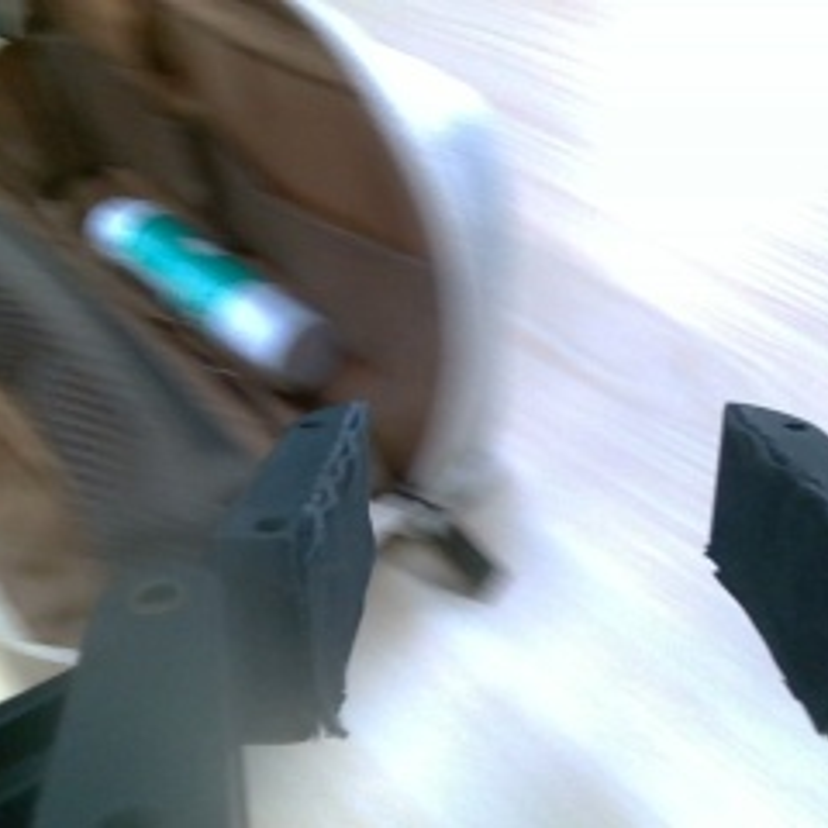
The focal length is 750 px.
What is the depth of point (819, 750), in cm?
16.3
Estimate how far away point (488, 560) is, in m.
0.191
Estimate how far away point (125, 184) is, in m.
0.266
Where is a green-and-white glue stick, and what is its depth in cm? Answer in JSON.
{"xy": [201, 284], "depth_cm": 21.1}
